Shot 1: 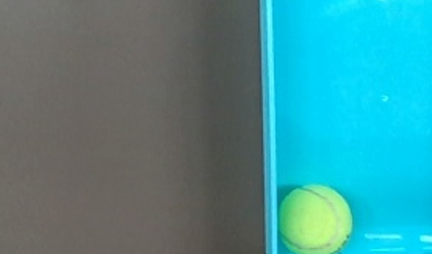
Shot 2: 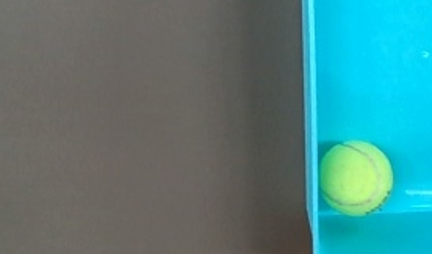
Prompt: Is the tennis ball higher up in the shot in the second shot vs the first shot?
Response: yes

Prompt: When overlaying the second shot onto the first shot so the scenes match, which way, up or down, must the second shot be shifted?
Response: down

